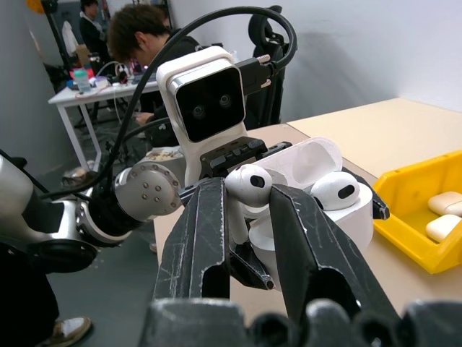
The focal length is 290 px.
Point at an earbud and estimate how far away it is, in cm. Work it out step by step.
Location: (336, 191)
Endpoints: (325, 175), (347, 207)
Apparent size = sqrt((347 - 325)^2 + (207 - 175)^2) = 39 px
Physical size ≈ 1.5 cm
Depth = focal length * physical size / apparent size = 290 * 1.5 / 39 = 11.2 cm
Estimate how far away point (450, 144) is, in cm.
54.9
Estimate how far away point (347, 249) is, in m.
0.064
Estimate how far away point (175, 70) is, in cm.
15.8
